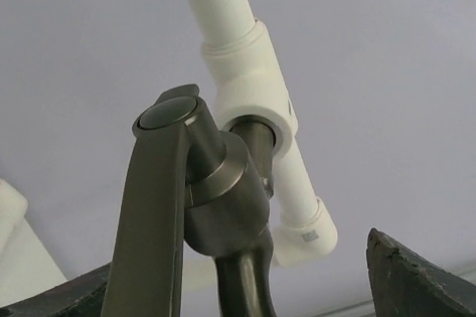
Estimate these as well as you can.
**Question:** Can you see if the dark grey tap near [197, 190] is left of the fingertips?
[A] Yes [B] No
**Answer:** A

